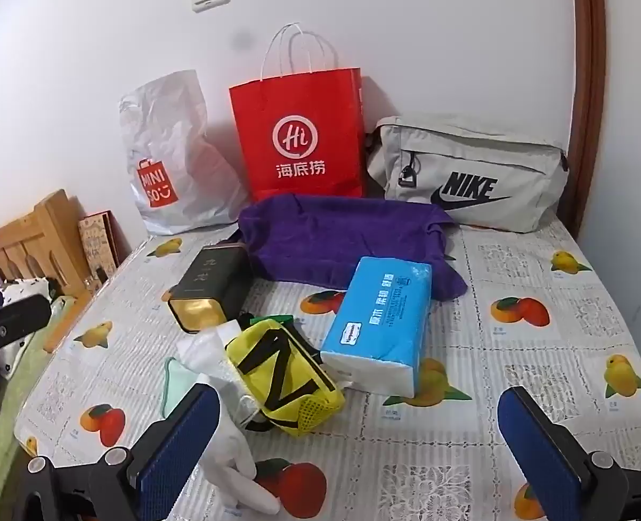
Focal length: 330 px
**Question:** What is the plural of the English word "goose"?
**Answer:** Geese

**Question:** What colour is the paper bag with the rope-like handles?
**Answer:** Red

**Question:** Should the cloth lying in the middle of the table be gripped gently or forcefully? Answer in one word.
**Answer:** Gently

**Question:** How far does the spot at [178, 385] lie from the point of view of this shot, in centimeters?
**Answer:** Around 29.8 centimetres.

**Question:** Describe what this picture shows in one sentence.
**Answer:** A table with a fruit-patterned cover holds several bags, a purple cloth, a blue pack, a dark tin and some gloves, with gripper parts visible at the edges.

